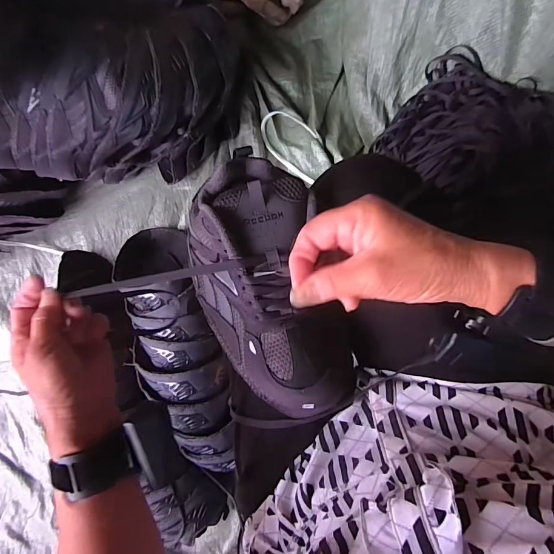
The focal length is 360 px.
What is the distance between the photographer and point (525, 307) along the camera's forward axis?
216mm

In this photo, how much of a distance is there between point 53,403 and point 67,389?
15 millimetres

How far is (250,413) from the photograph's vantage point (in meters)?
0.356

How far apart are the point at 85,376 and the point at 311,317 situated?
0.198m

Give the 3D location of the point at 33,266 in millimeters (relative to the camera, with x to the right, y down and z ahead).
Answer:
(-568, -24, 828)

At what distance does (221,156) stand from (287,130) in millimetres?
153

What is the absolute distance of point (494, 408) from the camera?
1.029ft

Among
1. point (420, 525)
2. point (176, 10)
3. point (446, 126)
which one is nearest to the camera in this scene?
point (420, 525)

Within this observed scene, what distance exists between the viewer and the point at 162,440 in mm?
652

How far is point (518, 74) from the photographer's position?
0.601 m

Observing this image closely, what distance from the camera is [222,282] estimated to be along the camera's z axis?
32.9 cm

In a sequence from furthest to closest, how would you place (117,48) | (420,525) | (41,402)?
(117,48) → (41,402) → (420,525)

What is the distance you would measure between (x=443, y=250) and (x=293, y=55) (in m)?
0.729

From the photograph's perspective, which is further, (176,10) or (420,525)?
(176,10)

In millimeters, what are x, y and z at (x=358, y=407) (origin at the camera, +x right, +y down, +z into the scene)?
(77, 125, 341)

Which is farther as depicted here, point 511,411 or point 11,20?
point 11,20

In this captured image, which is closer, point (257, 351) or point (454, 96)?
point (257, 351)

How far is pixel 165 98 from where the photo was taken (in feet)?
1.715

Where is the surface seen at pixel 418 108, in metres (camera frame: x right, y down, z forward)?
(0.262, -0.312, 0.684)

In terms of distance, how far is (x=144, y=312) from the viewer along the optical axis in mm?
633

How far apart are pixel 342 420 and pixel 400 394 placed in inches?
2.34

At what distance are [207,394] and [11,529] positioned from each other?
625 mm

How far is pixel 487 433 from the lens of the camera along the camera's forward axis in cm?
30.1
